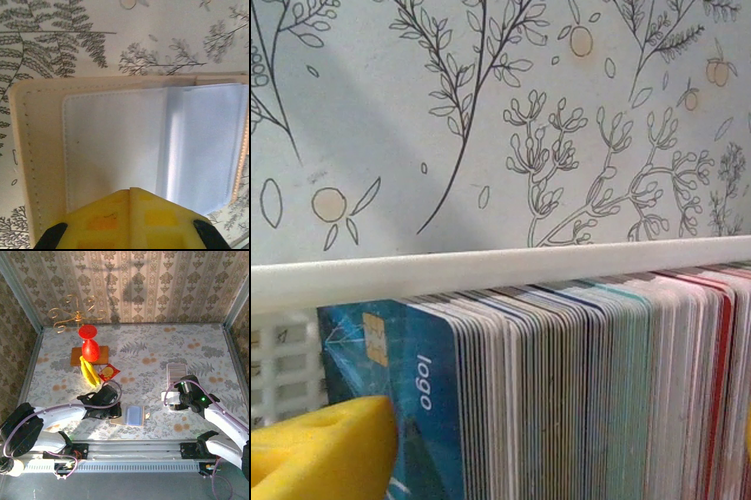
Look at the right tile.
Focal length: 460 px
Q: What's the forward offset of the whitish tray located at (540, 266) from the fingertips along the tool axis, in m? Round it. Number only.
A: 0.02
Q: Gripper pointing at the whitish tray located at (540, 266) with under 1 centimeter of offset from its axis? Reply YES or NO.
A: NO
